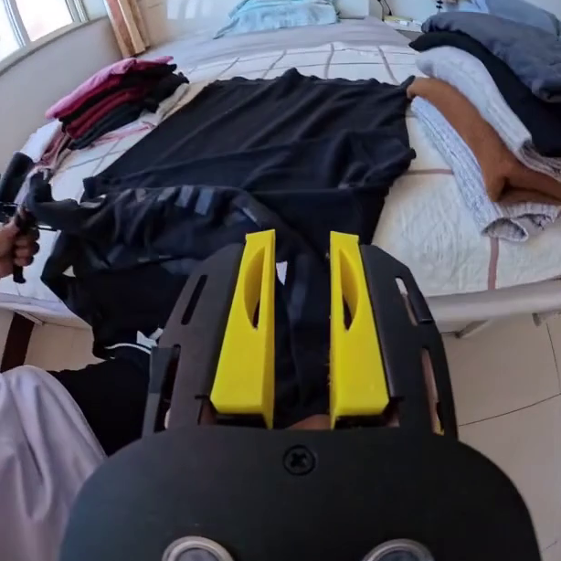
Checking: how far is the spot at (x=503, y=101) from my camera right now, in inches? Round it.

Roughly 7 in.

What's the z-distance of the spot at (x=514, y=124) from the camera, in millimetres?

Roughly 183 mm.

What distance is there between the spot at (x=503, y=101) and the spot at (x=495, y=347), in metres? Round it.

Roughly 1.02 m.

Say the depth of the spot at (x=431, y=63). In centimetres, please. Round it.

Roughly 31 cm.

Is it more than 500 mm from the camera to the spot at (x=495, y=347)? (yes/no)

Yes.

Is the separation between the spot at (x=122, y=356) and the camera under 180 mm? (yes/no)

No.

